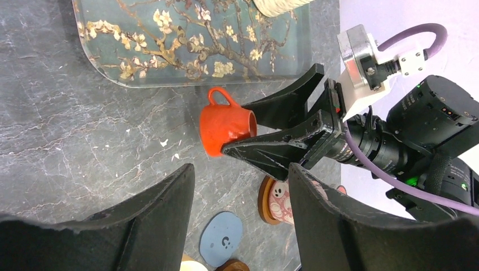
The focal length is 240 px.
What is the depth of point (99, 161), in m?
0.242
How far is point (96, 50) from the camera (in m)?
0.232
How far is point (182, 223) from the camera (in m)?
0.116
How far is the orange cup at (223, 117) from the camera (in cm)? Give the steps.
True size ~ 5.6 cm
Edge pixels: (199, 131), (242, 107)
Size in the image = sqrt((242 - 199)**2 + (131 - 107)**2) = 49 px
Distance from the camera = focal length * true size / size in the image = 240 * 5.6 / 49 = 27.4 cm
